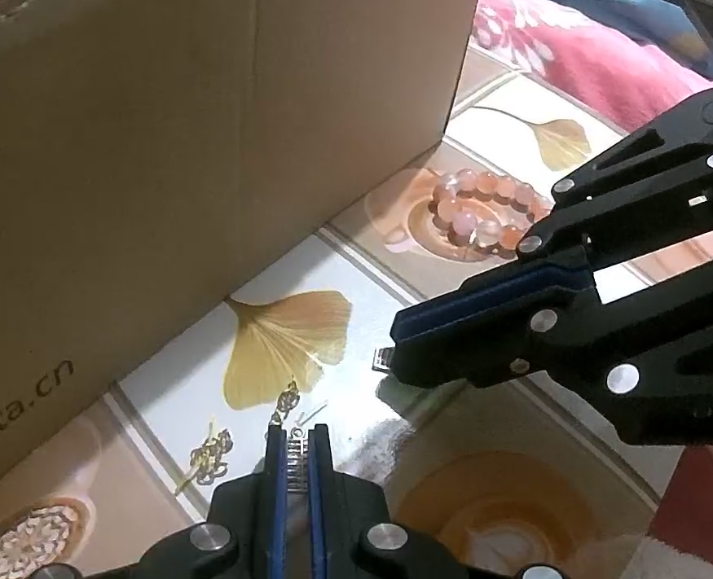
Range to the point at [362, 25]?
13.2 cm.
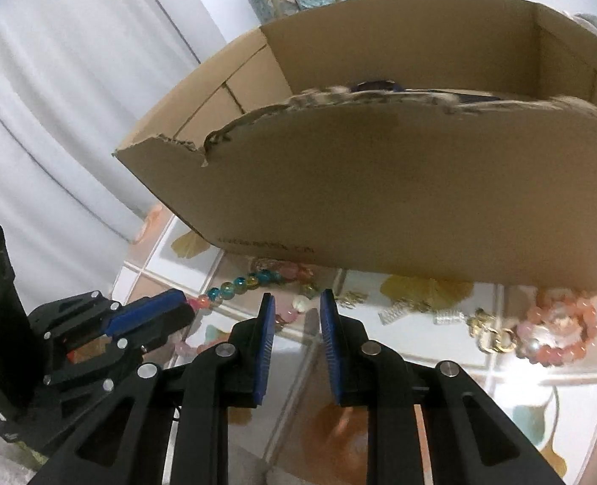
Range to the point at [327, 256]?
14.3 cm.
